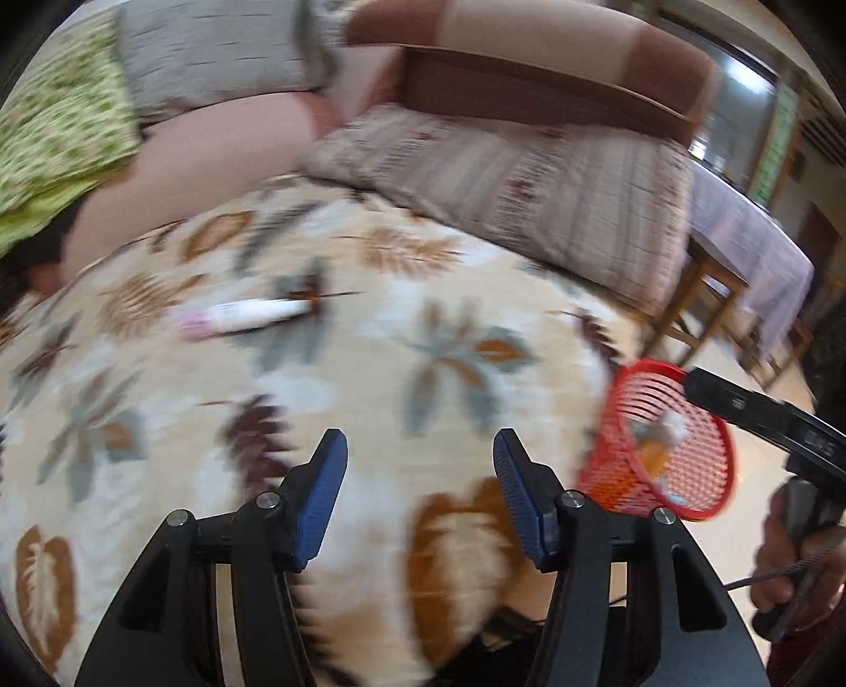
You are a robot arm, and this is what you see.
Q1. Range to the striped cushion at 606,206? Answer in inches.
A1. About 15.5 inches

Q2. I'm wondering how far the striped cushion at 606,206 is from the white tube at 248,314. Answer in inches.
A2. About 19.4 inches

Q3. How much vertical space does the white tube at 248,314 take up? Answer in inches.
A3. About 0.8 inches

